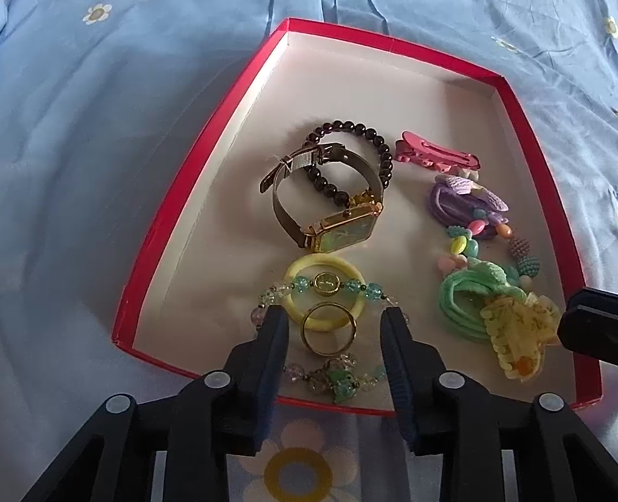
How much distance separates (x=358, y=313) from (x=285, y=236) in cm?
5.2

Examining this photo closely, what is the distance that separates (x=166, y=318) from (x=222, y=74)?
0.652 feet

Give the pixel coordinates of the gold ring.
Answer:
(329,336)

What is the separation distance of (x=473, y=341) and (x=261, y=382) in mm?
112

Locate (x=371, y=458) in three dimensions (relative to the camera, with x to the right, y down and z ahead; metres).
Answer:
(0.023, 0.084, 0.118)

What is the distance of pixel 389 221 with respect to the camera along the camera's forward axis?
0.587 feet

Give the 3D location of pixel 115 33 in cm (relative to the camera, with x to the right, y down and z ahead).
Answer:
(-24.1, -25.5, 30.1)

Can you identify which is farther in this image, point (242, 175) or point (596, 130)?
point (596, 130)

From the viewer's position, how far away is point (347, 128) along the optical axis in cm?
21.2

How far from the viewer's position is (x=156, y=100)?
0.222 m

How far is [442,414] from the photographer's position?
0.068 meters

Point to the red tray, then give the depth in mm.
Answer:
(157, 221), 133 mm

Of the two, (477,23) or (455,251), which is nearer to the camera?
(455,251)

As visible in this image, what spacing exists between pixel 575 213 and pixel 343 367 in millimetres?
213

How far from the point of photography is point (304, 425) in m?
0.124

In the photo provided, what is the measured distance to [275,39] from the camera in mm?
236

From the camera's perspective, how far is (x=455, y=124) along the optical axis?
0.238m

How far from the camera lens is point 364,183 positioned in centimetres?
18.8

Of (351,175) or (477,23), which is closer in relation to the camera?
(351,175)
